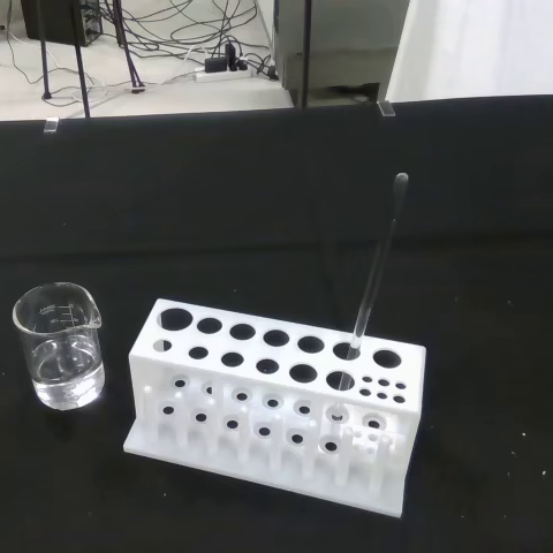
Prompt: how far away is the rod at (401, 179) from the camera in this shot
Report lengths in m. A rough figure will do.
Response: 0.46 metres.

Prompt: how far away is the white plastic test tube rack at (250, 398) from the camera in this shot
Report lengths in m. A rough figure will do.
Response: 0.55 metres.

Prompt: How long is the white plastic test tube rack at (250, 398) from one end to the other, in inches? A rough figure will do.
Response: 9 inches.

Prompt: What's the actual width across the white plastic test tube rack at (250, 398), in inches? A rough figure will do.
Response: 5 inches.

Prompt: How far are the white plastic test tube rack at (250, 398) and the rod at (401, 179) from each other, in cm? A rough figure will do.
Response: 20 centimetres.

